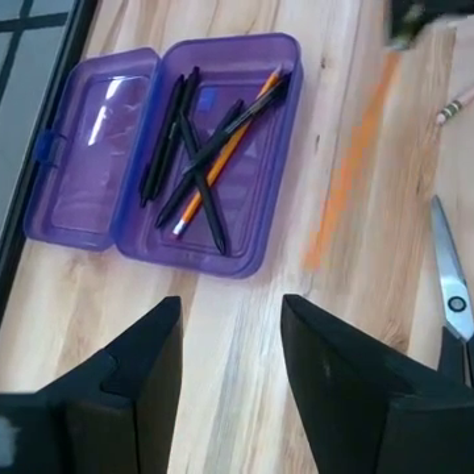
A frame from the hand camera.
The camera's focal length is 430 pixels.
<question>Once the photo is flipped left to right, which side of the frame holds the pale wooden pencil seen at (454, 107), right or left?</question>
<answer>Left.</answer>
<question>In a per-half count of items, which half's total, right or left, does the pale wooden pencil seen at (454, 107) add to?</question>
<answer>Right.</answer>
<question>Would the claim 'the scissors seen at (466, 364) sits to the left of the orange pencil seen at (270, 83) from the camera's view' be a mistake?</question>
<answer>Yes.</answer>
